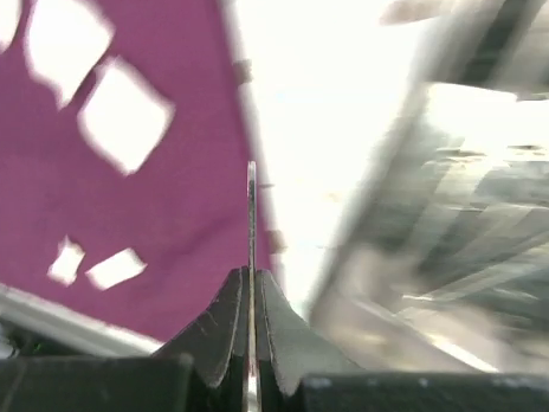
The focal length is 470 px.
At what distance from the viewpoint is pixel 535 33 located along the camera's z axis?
0.562 ft

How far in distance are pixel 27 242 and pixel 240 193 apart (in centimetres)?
27.4

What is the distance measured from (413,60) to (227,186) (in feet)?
0.419

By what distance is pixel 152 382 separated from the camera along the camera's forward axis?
0.106 ft

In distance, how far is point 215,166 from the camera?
274mm

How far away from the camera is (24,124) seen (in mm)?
339

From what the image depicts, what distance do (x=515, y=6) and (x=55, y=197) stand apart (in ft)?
1.111

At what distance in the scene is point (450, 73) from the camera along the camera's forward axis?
0.192m

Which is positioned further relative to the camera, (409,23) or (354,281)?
(354,281)

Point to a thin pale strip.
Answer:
(250, 218)

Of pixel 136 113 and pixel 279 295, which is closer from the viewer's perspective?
pixel 279 295

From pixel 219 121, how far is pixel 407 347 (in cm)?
17.3

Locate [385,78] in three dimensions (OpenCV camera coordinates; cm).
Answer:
(4.8, -5.5, 20.6)

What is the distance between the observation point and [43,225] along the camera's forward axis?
0.407 meters

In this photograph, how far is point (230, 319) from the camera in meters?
0.099

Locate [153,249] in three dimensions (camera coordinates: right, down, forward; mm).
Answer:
(-91, 33, 346)

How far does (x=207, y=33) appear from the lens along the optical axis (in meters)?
0.229

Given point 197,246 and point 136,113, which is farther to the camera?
point 197,246
